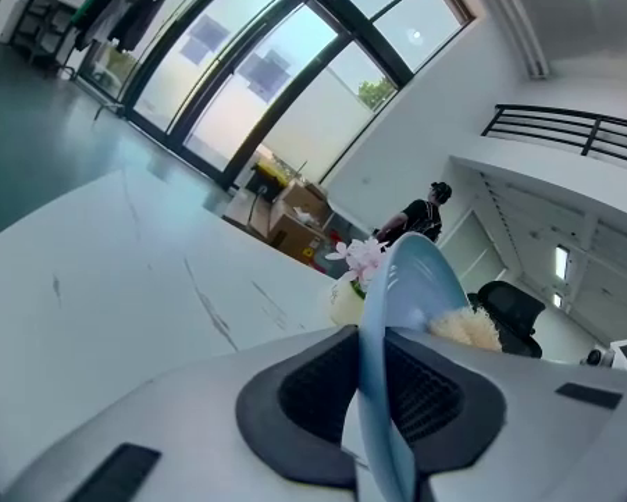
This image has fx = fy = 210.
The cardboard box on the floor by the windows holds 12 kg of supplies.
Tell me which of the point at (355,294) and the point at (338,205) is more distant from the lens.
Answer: The point at (338,205) is farther.
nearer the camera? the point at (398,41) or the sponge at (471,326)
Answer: It's the sponge at (471,326).
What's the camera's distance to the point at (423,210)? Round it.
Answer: Maybe 6 feet.
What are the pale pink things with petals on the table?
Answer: Flowers
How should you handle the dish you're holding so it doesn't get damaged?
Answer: Grip it firmly but gently, and don't drop it
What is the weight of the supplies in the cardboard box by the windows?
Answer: The supplies in the cardboard box weigh 12 kg.
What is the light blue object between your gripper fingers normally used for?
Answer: Serving food
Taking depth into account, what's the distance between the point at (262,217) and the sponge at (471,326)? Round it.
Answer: It's about 6 feet.
